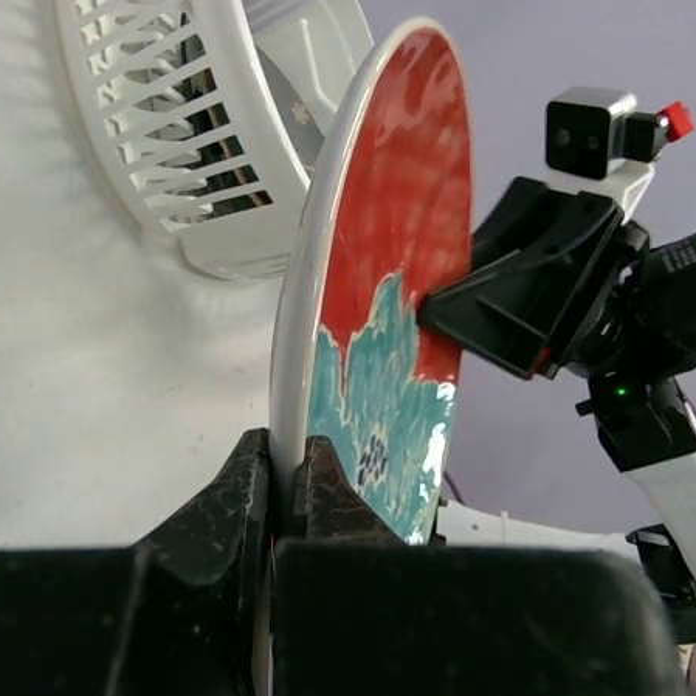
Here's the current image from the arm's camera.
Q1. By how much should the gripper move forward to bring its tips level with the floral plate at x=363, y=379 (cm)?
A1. Something like 5.4 centimetres.

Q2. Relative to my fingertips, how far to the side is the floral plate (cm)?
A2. Looks like 2.2 centimetres right.

